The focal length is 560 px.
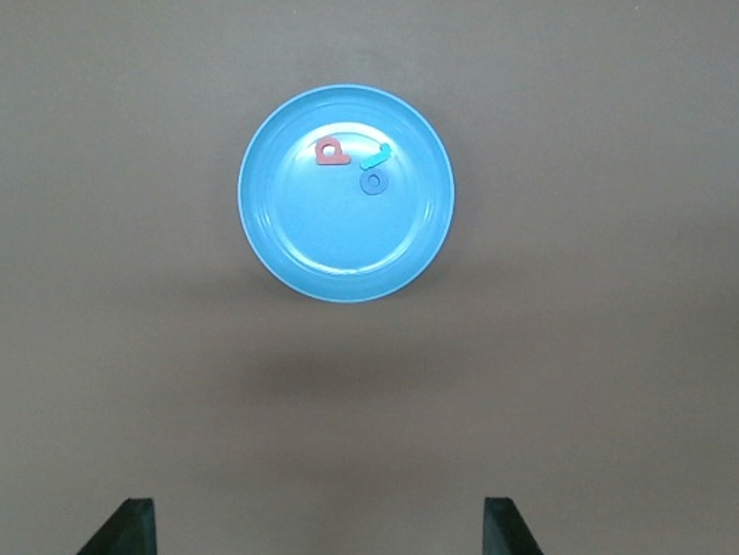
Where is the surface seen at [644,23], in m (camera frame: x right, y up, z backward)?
(0.250, 0.230, -0.517)

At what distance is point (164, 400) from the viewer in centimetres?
56.6

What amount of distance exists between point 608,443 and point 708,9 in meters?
0.433

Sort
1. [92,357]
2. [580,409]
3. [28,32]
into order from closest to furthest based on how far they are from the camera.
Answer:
[28,32] < [92,357] < [580,409]

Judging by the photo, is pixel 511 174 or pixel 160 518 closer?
pixel 511 174

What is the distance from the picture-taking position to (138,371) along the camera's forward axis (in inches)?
21.99

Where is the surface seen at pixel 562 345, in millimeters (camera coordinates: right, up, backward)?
(199, -71, -575)

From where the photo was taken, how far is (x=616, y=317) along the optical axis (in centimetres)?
57.3

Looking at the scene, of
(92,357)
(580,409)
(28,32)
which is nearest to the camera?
(28,32)

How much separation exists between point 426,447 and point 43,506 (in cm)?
42.1

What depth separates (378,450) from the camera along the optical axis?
0.588 metres

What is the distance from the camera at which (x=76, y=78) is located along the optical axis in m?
0.501

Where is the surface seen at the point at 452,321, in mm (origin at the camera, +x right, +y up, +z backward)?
(83, -45, -565)

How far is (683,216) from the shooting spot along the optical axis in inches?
21.87

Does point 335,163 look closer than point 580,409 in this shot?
Yes

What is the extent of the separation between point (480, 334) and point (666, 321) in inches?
7.59

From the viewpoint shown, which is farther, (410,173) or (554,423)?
(554,423)

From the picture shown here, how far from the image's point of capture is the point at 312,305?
0.554 m

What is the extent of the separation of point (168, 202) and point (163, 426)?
0.233 meters

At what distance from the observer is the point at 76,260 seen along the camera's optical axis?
533 mm

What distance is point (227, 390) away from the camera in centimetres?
56.7

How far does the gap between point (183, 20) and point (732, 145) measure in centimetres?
52.6

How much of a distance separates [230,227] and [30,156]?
0.195 meters
